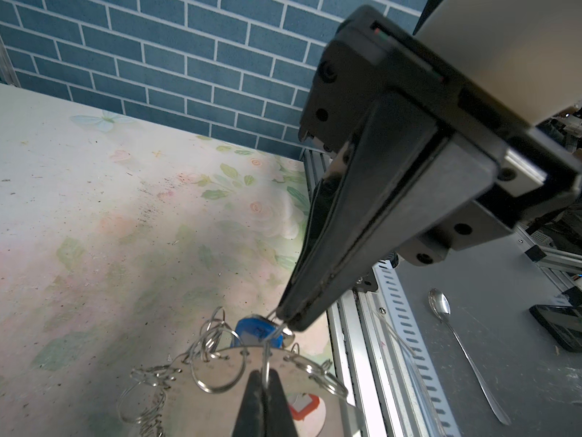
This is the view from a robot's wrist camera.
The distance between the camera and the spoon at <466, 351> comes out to 14.5 inches.
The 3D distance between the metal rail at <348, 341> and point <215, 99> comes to 21.9 inches.
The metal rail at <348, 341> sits 12.6 inches from the camera.
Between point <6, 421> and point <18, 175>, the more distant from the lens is point <18, 175>.
